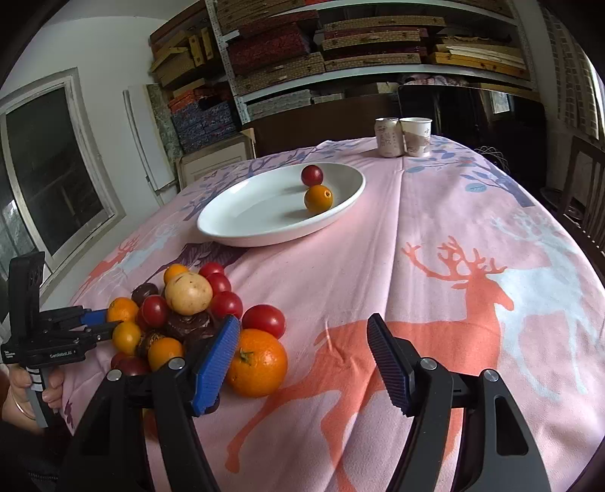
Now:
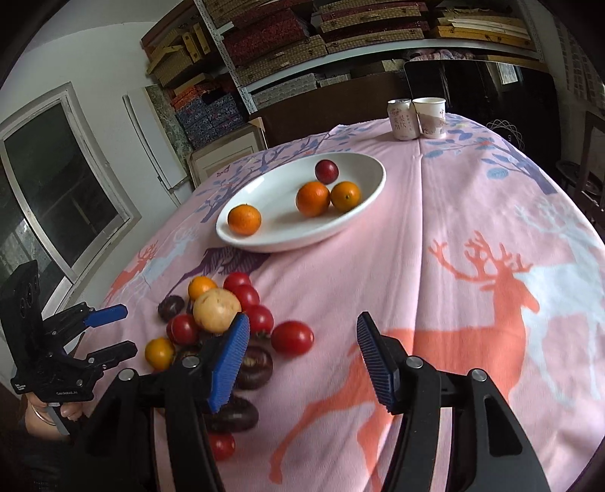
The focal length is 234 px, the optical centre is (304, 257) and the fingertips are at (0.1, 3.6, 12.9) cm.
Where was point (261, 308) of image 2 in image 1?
[231, 295]
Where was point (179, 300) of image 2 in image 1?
[154, 288]
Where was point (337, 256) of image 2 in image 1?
[311, 253]
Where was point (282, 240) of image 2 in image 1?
[260, 234]
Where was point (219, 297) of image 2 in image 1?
[192, 279]
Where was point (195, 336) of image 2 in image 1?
[165, 317]
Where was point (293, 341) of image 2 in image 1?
[264, 324]
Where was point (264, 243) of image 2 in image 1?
[242, 236]
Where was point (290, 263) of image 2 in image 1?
[266, 259]
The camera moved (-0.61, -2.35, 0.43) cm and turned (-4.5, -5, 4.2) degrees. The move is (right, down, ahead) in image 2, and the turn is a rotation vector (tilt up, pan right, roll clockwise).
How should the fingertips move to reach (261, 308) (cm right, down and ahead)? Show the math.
Same point in image 1: (231, 295)
Lens distortion: small
With the camera's turn undone = (231, 295) rotated by (4.5, 5, -4.2) degrees = (256, 280)
Shift in y = 280 - 308 = -28 px
Pixels from centre = 280 - 257 = 23 px
Depth = (focal length * move down - pixels from centre * move ahead) / shift = (234 * (-2.35) - 23 * 0.43) / (-28) = (-549.9 - 9.89) / (-28) = -559.79 / (-28) = 20.0 cm
Right of the camera: about -3.8 cm
Down from the camera: about 4.5 cm
From the fingertips = (right, down, depth) - fingertips = (-3.8, 4.5, 20.0) - (0.1, 3.6, 12.9) = (-3.9, 0.9, 7.1) cm
Between the fingers? no
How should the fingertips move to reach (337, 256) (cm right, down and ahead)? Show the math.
Same point in image 1: (311, 253)
Lens distortion: small
With the camera's turn undone = (311, 253) rotated by (4.5, 5, -4.2) degrees = (331, 233)
Shift in y = 233 - 256 = -23 px
Pixels from centre = 233 - 257 = -24 px
Depth = (focal length * move down - pixels from centre * move ahead) / shift = (234 * (-2.35) - (-24) * 0.43) / (-23) = (-549.9 - (-10.32)) / (-23) = -539.58 / (-23) = 23.5 cm
Right of the camera = (x - centre x) * depth / focal length = (337 - 304) * 23.5 / 234 = 3.3 cm
Down from the camera = (y - centre y) * depth / focal length = (256 - 257) * 23.5 / 234 = -0.1 cm
From the fingertips = (right, down, depth) - fingertips = (3.3, -0.1, 23.5) - (0.1, 3.6, 12.9) = (3.2, -3.7, 10.6) cm
Between the fingers? no
